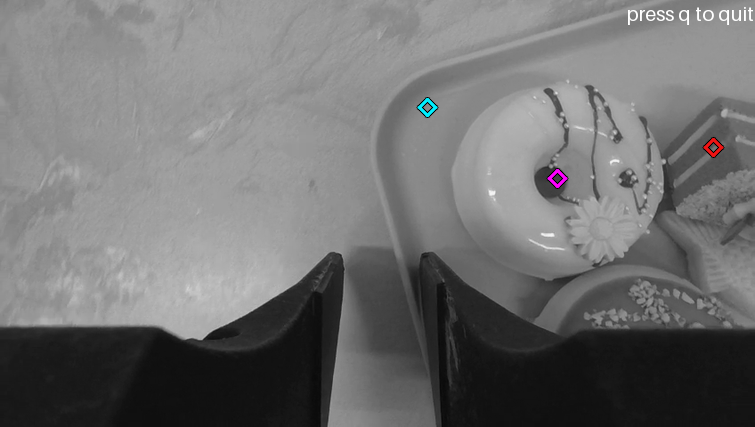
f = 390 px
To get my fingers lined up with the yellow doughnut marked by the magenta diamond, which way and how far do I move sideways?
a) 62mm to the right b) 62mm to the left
a) 62mm to the right
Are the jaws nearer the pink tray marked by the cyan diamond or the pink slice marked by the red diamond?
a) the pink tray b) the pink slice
a) the pink tray
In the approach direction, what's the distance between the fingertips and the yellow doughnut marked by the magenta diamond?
14mm.
